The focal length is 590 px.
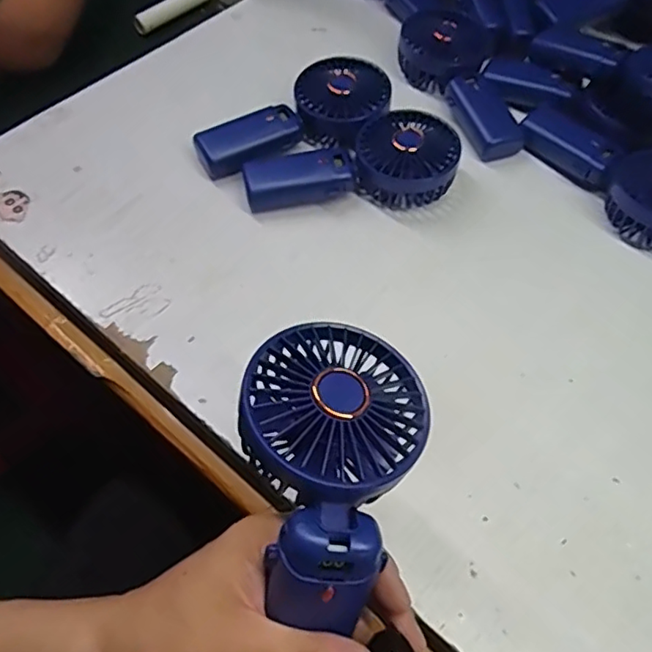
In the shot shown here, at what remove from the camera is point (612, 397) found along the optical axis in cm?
42.4

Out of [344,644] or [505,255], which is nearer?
[344,644]

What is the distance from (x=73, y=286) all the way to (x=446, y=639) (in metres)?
0.36

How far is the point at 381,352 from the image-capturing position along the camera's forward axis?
28.9cm

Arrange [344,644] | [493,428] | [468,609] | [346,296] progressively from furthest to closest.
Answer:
1. [346,296]
2. [493,428]
3. [468,609]
4. [344,644]

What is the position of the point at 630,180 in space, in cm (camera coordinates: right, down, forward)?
(25.6, -12.2, 49.5)

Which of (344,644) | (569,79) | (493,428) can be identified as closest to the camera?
(344,644)

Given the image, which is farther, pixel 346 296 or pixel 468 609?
pixel 346 296

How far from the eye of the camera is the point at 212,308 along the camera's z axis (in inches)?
17.61

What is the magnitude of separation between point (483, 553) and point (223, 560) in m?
0.18

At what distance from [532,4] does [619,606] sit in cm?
57.2

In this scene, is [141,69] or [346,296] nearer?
[346,296]

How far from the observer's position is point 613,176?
50.5 centimetres

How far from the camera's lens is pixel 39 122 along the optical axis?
56.1cm

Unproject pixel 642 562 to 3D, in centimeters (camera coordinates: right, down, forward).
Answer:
(19.4, 14.5, 36.2)

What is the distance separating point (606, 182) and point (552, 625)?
363 mm

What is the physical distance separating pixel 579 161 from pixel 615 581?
1.145 ft

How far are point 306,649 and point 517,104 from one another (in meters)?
0.52

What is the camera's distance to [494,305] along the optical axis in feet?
1.53

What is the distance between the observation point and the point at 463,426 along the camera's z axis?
406 mm

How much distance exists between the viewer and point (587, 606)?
344 mm

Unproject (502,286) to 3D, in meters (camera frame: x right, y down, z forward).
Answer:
(0.144, -0.032, 0.480)

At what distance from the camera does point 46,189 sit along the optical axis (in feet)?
1.68
